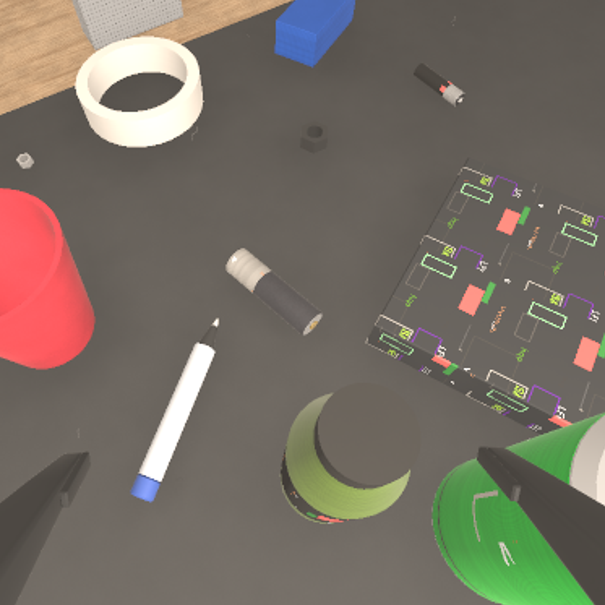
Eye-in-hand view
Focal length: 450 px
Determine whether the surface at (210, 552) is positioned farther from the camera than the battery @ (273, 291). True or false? False
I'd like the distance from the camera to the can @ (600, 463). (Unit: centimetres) Approximately 13.3 centimetres
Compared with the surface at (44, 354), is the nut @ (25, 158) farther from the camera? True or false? True
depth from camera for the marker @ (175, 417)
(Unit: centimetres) Approximately 23.5 centimetres
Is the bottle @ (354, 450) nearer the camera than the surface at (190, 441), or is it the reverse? The bottle @ (354, 450)
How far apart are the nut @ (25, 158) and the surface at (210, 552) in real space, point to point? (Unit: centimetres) Approximately 30.4 centimetres
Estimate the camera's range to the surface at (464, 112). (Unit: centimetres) Approximately 37.4 centimetres
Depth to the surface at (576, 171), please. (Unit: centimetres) Approximately 35.2 centimetres
